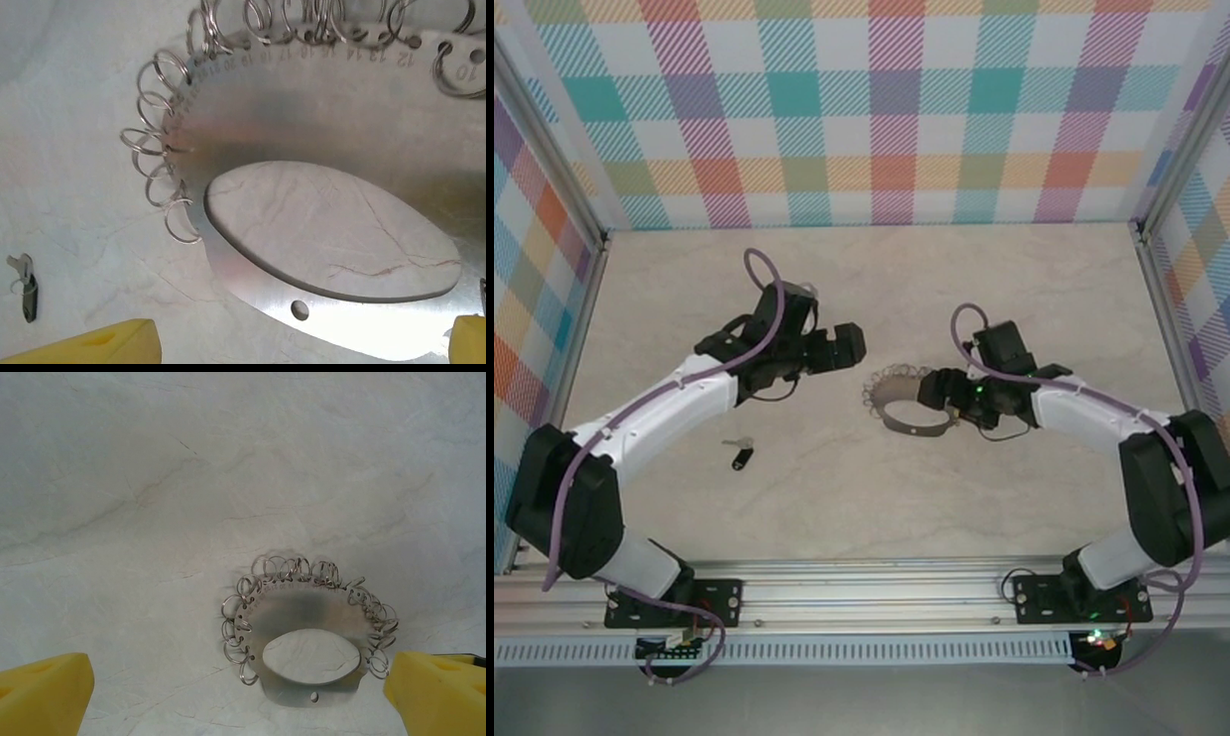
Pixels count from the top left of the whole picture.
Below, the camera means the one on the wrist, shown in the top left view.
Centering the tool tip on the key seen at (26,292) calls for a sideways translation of 23.6 centimetres left.
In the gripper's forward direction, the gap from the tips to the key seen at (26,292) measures 19.1 centimetres.
